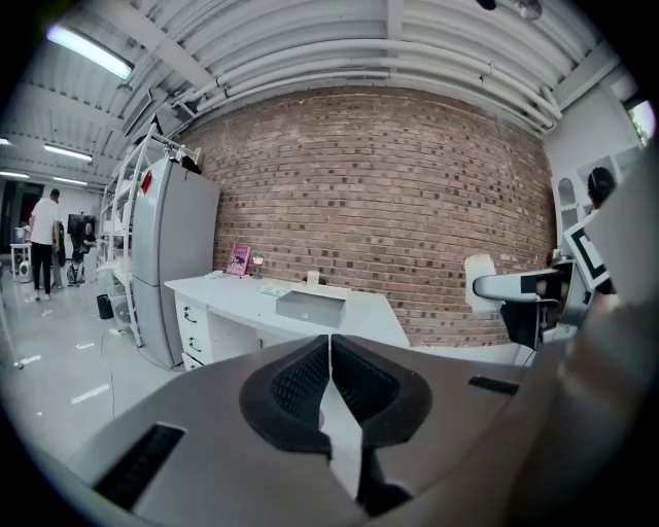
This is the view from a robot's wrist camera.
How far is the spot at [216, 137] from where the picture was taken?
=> About 121.5 centimeters.
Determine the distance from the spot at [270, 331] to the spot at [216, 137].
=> Approximately 206.0 centimeters.
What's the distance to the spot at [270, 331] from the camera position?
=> The camera is 48.0 centimeters from the spot at [270, 331].
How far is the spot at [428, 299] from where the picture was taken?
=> Approximately 95.0 centimeters.
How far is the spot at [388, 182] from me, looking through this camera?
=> It's about 95.9 centimeters away.
